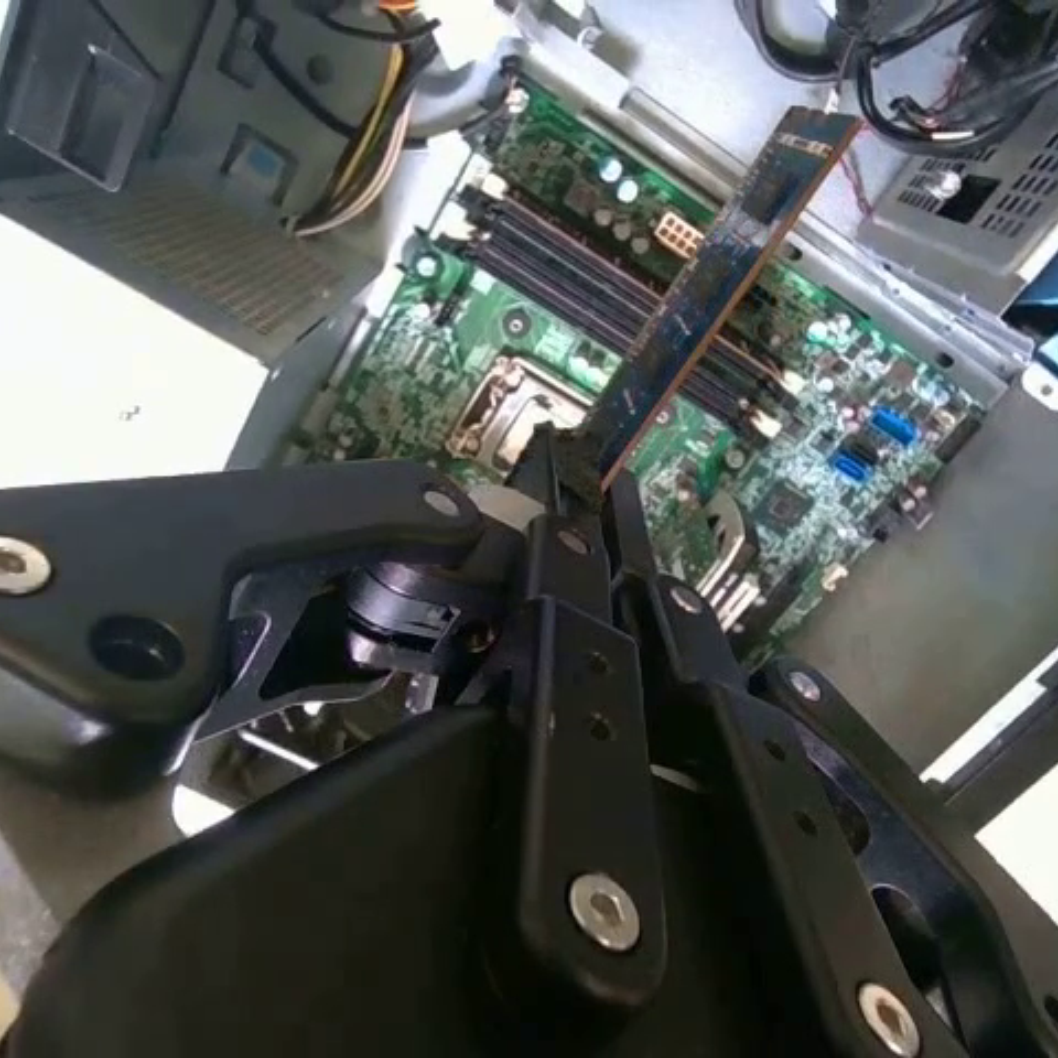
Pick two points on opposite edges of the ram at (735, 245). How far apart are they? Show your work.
Real size ~ 6.7 cm
Opposite edges: (597, 448), (825, 116)
Size in pixels = sqrt((825 - 597)**2 + (448 - 116)**2) = 403 px
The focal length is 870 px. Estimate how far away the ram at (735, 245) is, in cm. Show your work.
Depth = focal length * real size / size in pixels = 870 * 6.7 / 403 = 14.5 cm
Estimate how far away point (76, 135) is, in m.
0.21
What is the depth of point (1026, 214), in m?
0.24
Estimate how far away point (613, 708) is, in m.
0.09
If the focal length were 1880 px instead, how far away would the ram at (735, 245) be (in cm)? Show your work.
Depth = focal length * real size / size in pixels = 1880 * 6.7 / 403 = 31.3 cm
